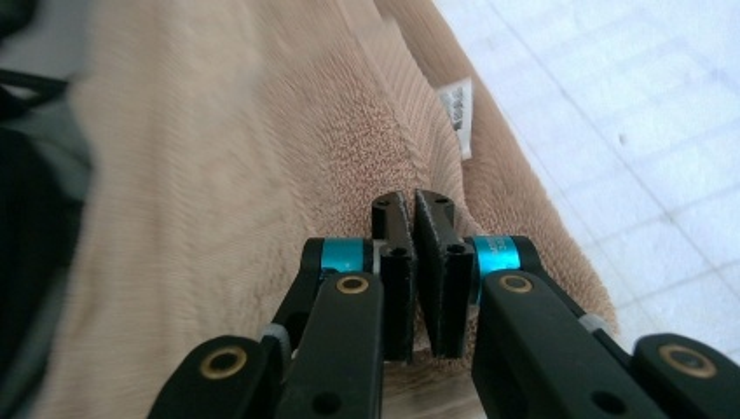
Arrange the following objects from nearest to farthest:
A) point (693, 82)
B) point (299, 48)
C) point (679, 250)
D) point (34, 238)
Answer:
point (679, 250)
point (693, 82)
point (299, 48)
point (34, 238)

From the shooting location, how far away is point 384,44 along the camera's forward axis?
158 millimetres

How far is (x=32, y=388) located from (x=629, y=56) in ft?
1.146

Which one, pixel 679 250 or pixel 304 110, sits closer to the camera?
pixel 679 250

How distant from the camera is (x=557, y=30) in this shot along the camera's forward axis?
0.515ft

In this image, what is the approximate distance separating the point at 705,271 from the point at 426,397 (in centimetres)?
8.8

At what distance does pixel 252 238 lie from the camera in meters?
0.135

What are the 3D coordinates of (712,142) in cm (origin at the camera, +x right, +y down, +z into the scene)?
(11.3, -2.2, 12.4)

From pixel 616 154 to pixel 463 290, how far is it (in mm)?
88

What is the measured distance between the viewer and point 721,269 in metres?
0.107

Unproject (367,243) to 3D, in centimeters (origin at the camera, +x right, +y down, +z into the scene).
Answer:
(0.0, 0.8, 8.8)

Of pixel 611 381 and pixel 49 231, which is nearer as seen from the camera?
pixel 611 381

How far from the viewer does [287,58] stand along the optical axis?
0.561ft

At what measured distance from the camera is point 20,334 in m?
0.226

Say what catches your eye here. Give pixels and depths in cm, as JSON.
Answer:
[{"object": "white label", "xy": [454, 100], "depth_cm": 14.3}, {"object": "towel", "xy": [217, 175], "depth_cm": 15.8}]

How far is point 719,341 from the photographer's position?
0.326ft

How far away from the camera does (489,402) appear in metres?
0.073

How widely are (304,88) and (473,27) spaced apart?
0.263 ft
